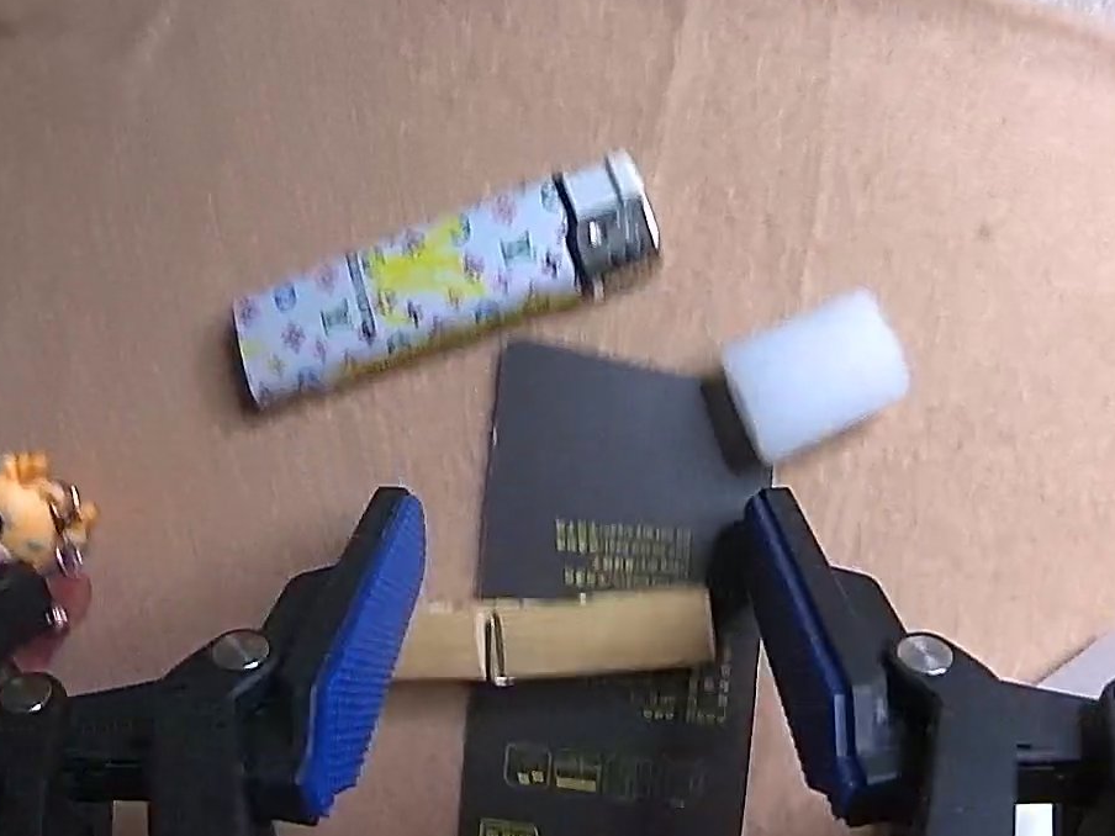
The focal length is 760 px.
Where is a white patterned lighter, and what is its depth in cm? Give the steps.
Position in the image: (442, 286)
Edge pixels: (237, 353), (651, 209)
Apparent size = sqrt((651 - 237)^2 + (353 - 209)^2) = 438 px
Actual size ≈ 8.3 cm
Distance from the camera = focal length * actual size / apparent size = 760 * 8.3 / 438 = 14.4 cm
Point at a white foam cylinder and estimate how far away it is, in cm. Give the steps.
Position in the image: (818, 371)
Edge pixels: (790, 320), (843, 433)
Apparent size = sqrt((843 - 790)^2 + (433 - 320)^2) = 125 px
Actual size ≈ 2.2 cm
Distance from the camera = focal length * actual size / apparent size = 760 * 2.2 / 125 = 13.4 cm
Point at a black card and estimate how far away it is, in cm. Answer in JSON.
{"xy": [601, 480], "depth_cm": 13.2}
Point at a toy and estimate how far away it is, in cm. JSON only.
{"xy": [6, 514], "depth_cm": 12.1}
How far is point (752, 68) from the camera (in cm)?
15.5
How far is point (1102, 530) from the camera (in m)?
0.120
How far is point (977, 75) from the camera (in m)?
0.151
